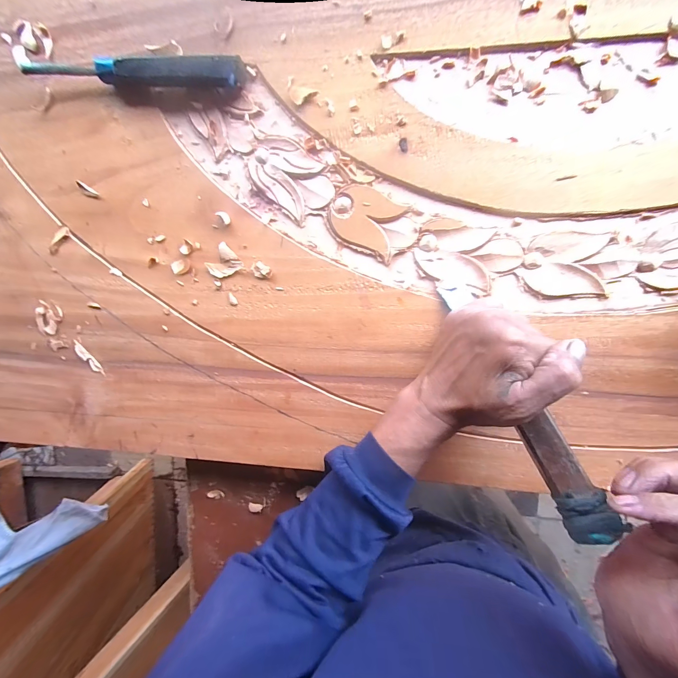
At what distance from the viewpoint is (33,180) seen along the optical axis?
0.349 metres

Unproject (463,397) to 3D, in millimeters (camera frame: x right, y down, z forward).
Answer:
(97, 45, 246)

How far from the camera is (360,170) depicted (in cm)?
30.6

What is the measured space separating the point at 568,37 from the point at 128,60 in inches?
15.69

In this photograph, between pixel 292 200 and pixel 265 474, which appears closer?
pixel 292 200

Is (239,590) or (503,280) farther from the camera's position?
(503,280)

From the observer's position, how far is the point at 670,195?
10.81 inches

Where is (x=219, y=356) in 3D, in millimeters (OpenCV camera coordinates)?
(-129, 19, 341)

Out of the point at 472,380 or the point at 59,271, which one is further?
the point at 59,271

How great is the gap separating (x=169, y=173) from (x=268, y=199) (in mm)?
109

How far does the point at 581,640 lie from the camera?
26.7cm

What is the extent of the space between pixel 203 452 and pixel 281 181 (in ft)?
0.997

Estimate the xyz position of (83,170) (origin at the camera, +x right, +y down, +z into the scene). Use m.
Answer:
(-0.274, -0.180, 0.339)

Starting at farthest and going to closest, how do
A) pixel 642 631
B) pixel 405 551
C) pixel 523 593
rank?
pixel 405 551 → pixel 523 593 → pixel 642 631

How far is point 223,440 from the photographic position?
13.83 inches

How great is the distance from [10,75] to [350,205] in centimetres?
38.9

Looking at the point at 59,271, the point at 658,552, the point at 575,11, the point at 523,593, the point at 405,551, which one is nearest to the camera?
the point at 658,552

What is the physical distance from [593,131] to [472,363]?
238mm

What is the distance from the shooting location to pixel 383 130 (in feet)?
0.977

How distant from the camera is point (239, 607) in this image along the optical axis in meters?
0.234

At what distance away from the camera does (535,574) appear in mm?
369

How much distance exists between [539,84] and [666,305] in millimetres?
227

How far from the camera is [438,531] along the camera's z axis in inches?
15.94
